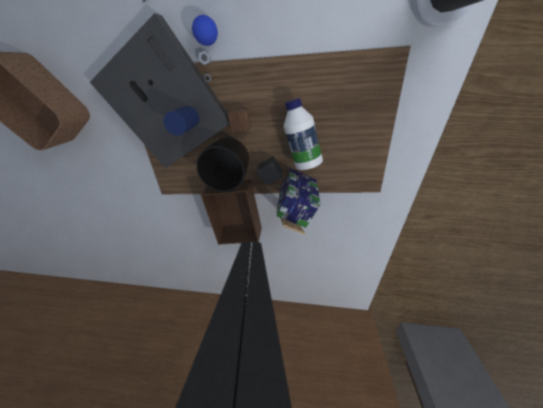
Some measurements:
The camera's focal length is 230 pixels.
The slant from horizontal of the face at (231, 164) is 0°.
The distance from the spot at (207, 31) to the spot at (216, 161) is 24 centimetres.
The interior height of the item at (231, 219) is 6 centimetres.
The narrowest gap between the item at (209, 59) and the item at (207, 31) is 1 centimetre.
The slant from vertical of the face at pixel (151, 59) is 90°.
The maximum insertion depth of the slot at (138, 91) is 2 centimetres.
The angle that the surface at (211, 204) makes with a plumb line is 2°.
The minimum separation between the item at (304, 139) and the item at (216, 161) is 9 centimetres.
